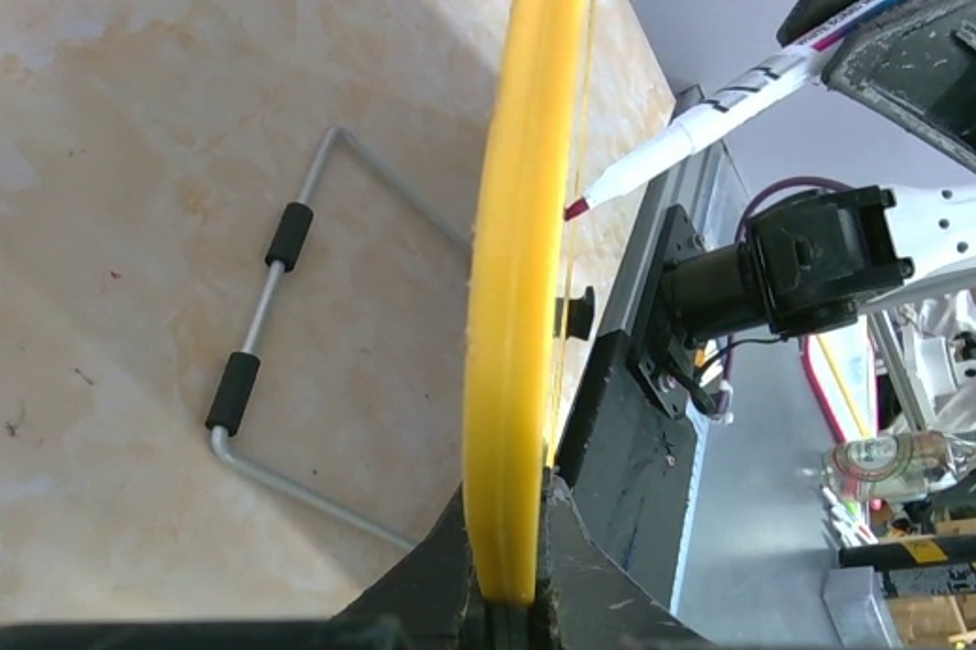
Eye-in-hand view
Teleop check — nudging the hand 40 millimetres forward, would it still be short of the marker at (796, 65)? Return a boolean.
true

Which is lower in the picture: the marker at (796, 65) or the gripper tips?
the gripper tips

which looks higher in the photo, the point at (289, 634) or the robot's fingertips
the robot's fingertips

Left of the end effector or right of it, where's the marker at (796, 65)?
right

